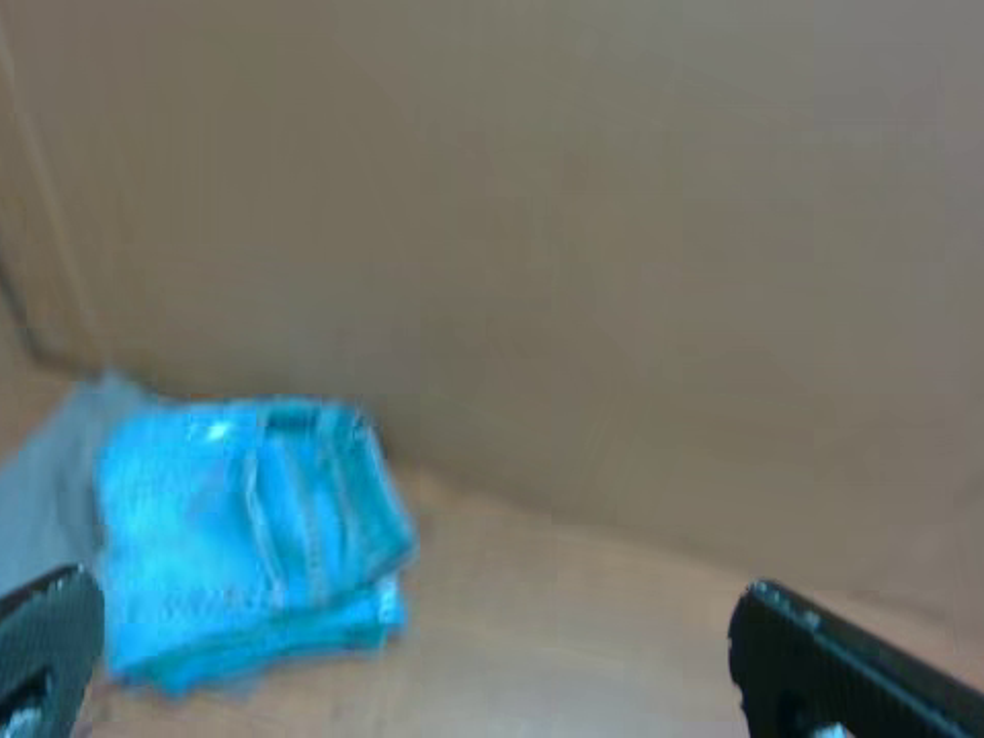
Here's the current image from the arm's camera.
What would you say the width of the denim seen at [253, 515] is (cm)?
23.3cm
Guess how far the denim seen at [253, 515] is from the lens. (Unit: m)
0.523m
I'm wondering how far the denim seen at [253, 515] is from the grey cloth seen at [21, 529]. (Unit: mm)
200mm
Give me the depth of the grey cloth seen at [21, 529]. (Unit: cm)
54.6cm
